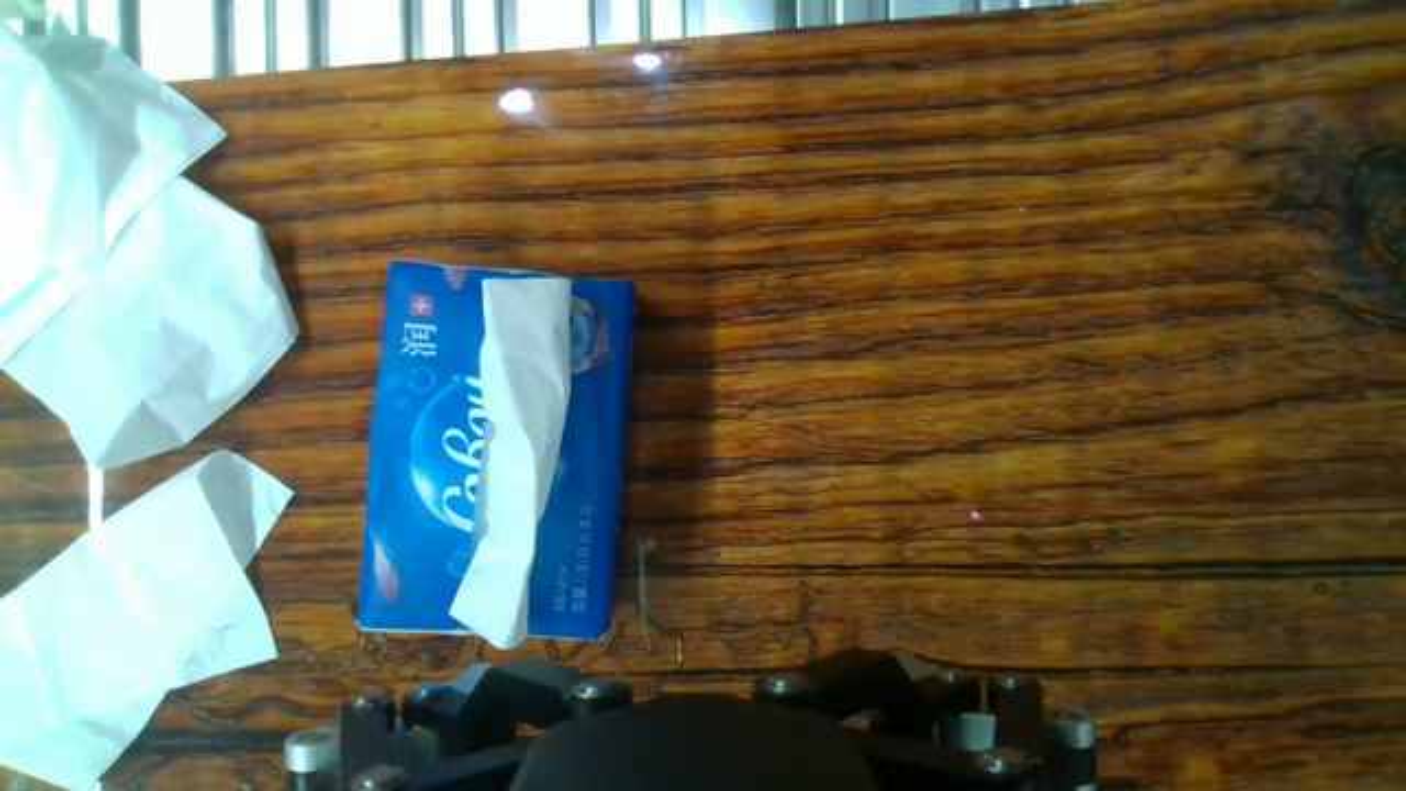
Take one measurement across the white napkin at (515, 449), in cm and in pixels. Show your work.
Real size ≈ 13.2 cm
Endpoints: (495, 644), (533, 277)
Size in pixels = √((533 − 495)² + (644 − 277)²) = 369 px
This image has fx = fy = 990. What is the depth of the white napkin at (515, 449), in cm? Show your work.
Distance = focal length × real size ÷ size in pixels = 990 × 13.2 ÷ 369 = 35.4 cm
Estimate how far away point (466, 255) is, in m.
0.419
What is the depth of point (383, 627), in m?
0.373
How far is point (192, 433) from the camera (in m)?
0.410
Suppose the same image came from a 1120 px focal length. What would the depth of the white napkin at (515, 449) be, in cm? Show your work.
Distance = focal length × real size ÷ size in pixels = 1120 × 13.2 ÷ 369 = 40.1 cm
